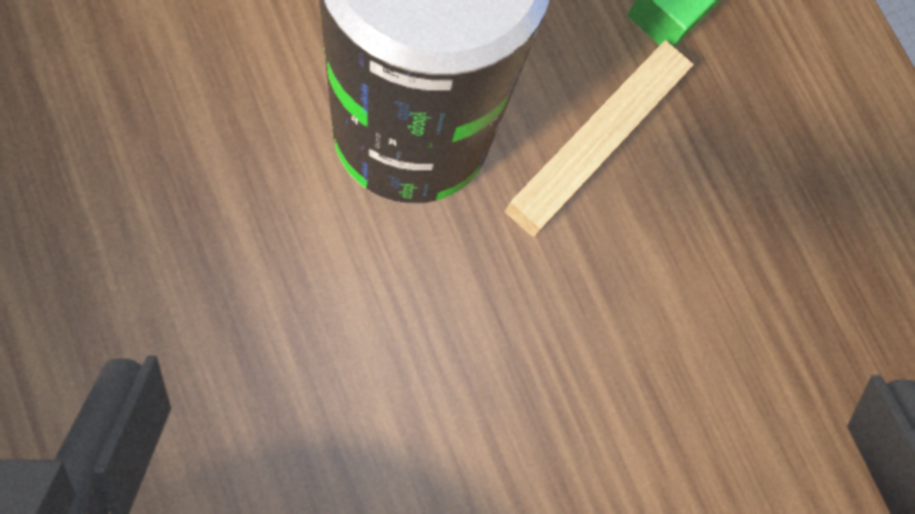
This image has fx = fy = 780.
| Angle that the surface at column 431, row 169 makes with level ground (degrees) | 90 degrees |
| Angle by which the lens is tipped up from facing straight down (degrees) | 16 degrees |
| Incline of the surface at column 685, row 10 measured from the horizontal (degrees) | 0 degrees |
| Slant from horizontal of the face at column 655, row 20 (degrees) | 90 degrees |
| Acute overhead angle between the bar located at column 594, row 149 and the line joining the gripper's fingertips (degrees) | 49 degrees |
